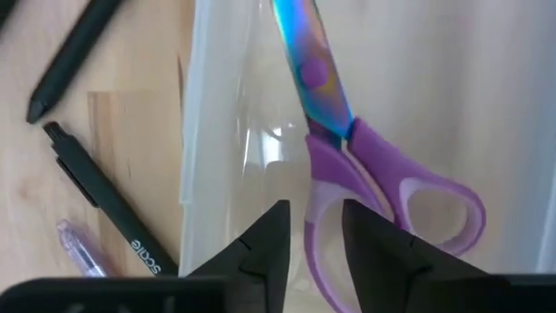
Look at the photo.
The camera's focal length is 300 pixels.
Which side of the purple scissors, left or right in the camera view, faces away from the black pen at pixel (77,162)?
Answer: Right.
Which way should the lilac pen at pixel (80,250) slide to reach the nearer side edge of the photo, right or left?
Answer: Left.
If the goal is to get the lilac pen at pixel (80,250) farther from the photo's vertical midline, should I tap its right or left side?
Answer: Right.
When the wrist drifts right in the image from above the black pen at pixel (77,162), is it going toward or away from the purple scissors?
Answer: Toward.
